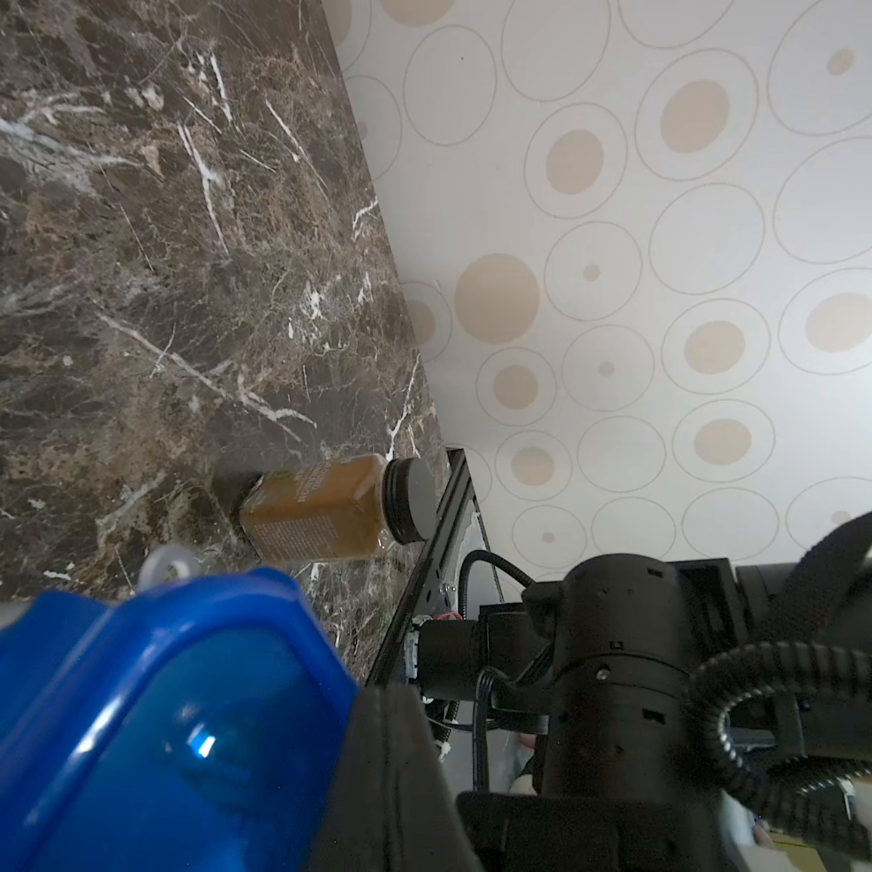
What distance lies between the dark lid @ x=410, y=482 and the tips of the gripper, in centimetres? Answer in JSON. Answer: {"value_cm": 15.5}
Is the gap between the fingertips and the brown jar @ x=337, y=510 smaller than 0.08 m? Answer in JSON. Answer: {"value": false}
